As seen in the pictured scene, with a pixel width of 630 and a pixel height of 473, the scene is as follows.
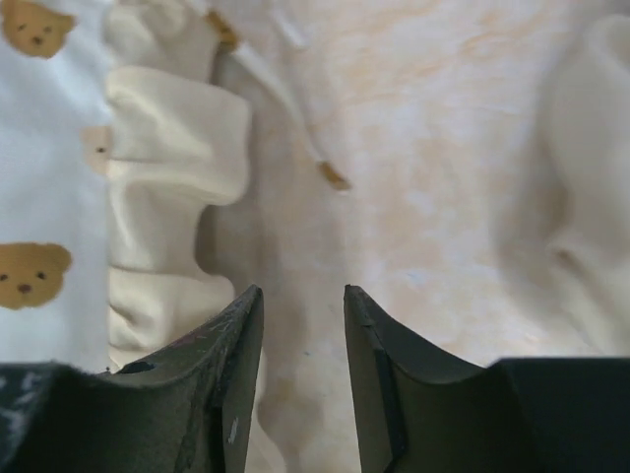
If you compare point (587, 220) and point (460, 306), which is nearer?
point (587, 220)

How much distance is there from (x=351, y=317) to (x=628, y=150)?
170 millimetres

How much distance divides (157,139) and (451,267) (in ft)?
0.728

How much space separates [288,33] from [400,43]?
0.328 ft

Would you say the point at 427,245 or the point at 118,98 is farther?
the point at 427,245

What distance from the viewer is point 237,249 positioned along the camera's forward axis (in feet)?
1.102

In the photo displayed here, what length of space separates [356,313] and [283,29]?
1.039ft

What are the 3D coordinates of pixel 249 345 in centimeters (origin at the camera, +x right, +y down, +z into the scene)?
(-1.9, 3.1, 11.2)

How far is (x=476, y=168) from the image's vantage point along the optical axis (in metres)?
0.288

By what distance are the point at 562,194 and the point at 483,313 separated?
0.332 ft

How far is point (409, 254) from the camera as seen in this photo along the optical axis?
0.970 ft

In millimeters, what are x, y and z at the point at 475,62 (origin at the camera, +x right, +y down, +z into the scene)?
(125, -138, 297)

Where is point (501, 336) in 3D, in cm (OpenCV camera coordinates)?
(13.3, 6.9, 27.2)

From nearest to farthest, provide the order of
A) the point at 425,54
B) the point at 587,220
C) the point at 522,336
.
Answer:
the point at 587,220 < the point at 522,336 < the point at 425,54

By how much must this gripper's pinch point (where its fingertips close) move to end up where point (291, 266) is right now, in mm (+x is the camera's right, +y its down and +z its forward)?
(-15, 2, 172)

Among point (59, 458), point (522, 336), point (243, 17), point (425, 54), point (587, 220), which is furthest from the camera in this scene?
point (243, 17)

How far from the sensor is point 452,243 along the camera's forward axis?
0.288m

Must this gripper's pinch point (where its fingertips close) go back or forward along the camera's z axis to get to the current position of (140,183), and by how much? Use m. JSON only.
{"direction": "forward", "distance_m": 0.081}

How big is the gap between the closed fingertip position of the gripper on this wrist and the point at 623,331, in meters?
0.160

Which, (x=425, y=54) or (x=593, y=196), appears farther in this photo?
(x=425, y=54)

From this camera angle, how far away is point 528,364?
34mm

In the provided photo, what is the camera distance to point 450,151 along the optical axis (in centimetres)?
29.5

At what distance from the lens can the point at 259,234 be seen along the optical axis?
0.332 meters

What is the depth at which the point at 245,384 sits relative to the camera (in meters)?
0.105

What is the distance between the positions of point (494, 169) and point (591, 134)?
0.073m

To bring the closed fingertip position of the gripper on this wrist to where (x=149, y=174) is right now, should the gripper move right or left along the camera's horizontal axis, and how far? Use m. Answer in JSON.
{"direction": "left", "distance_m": 0.096}

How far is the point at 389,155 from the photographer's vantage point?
1.009 ft
